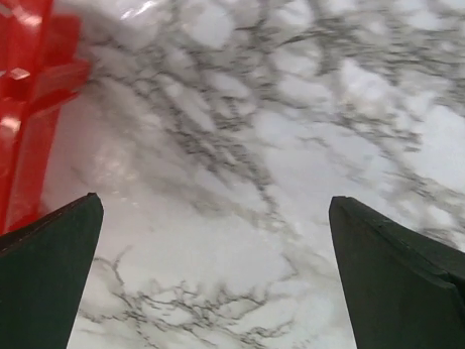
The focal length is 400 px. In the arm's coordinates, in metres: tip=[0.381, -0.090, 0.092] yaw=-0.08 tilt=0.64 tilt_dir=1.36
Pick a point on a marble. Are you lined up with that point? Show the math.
Marble: pixel (294, 60)
Where the gripper would land, going straight down: (210, 159)
Offset right in the picture ≈ 0.046 m
Offset up in the picture ≈ 0.055 m
Picture right, in the arm's axes = (cos(yaw), sin(yaw)) = (cos(-0.08), sin(-0.08)) = (0.997, -0.080)
Picture up, in the arm's axes = (-sin(yaw), cos(yaw)) = (0.080, 0.997)
Move = offset right · picture right + offset up · picture up = 0.046 · (0.997, -0.080) + 0.055 · (0.080, 0.997) = (0.050, 0.051) m
Goal = tip + move = (0.381, -0.090) + (0.050, 0.051) = (0.431, -0.039) m
Distance to move = √(0.050² + 0.051²) = 0.071 m
Lined up (within 0.02 m)? 0.071 ≥ 0.02, so no
